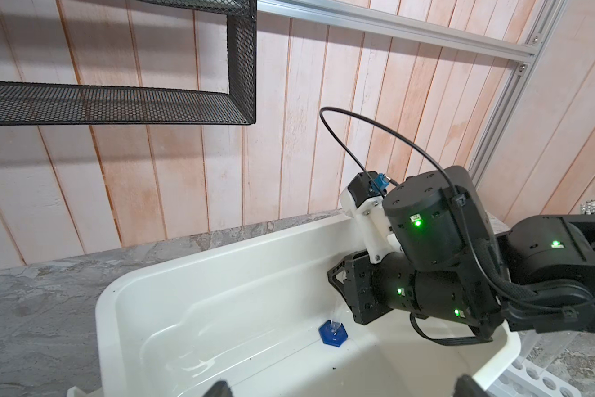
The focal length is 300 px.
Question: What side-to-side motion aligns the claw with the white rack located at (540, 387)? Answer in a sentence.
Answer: The left/right gap between the gripper fingers and the white rack measures 26.9 centimeters to the right.

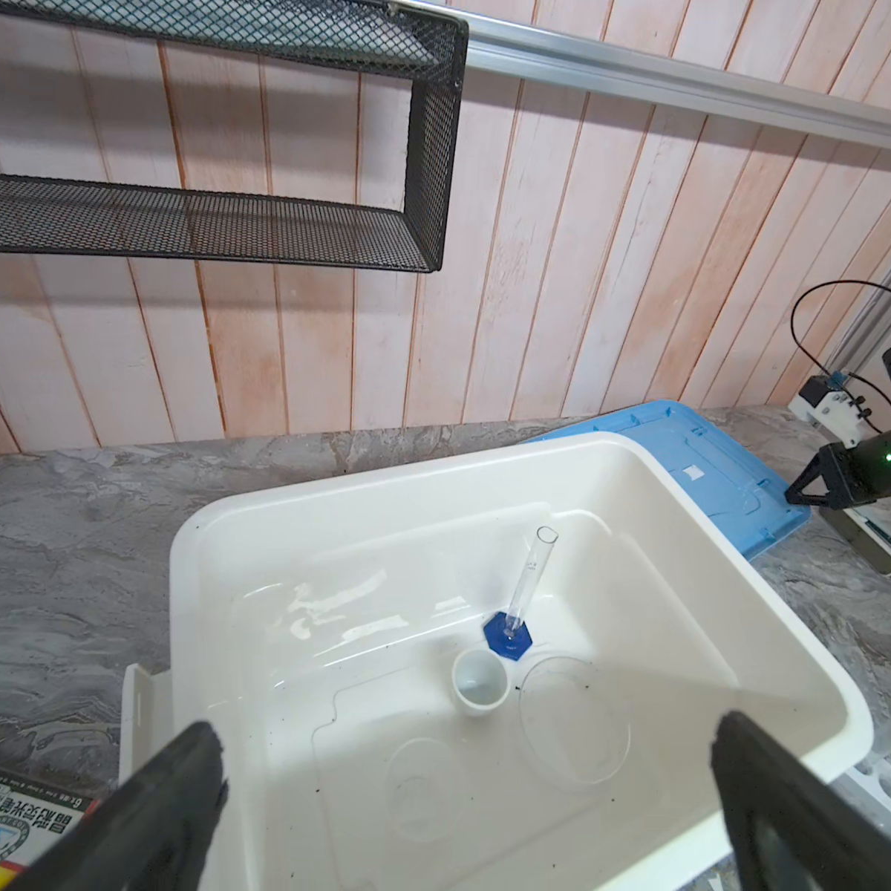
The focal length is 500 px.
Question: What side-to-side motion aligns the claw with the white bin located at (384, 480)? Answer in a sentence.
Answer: The left/right gap between the gripper fingers and the white bin measures 4.9 centimeters to the left.

